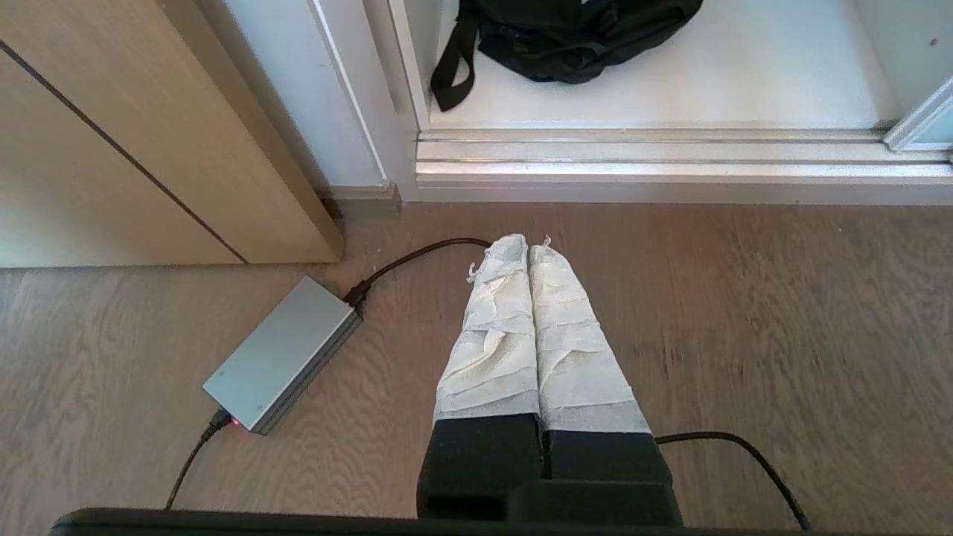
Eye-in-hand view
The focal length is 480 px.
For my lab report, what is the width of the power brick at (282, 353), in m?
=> 0.113 meters.
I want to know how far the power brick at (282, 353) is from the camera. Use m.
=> 0.700 meters.
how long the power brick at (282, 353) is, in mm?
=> 220 millimeters.
